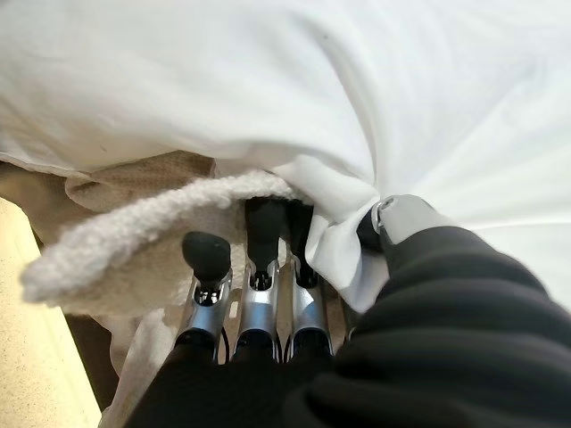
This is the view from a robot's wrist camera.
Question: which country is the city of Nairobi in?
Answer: Nairobi is in Kenya.

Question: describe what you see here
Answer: A robotic hand with black fingertips and silver finger links is pinching smooth white fabric, with fuzzy off-white fabric beside it and a pale yellowish surface at lower left.

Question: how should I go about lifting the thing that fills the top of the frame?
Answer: Pinch a fold of it firmly between thumb and fingers, then lift slowly so it doesn't slip or snag.

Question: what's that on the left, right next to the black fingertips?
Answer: It's a fluffy off-white piece of fabric that looks like a towel.

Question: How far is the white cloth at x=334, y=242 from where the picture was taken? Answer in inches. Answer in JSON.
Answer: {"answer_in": 3.7}

